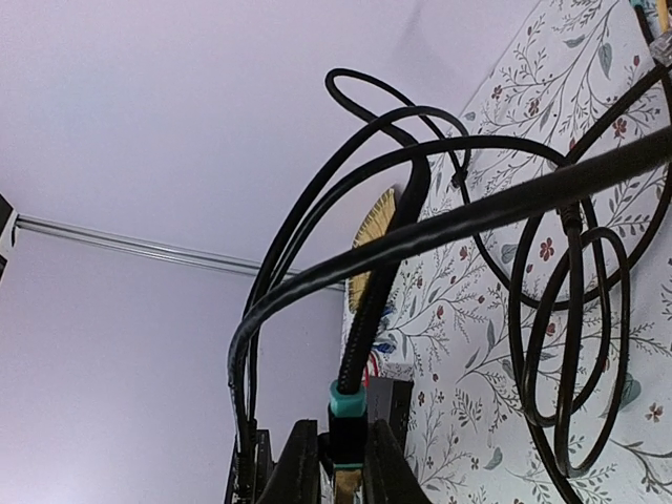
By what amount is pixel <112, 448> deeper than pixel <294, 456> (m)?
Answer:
approx. 0.535 m
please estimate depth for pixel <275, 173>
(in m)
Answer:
approx. 0.568 m
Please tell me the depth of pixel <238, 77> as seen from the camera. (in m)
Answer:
approx. 0.398 m
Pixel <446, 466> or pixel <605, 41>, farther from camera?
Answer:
pixel <446, 466>
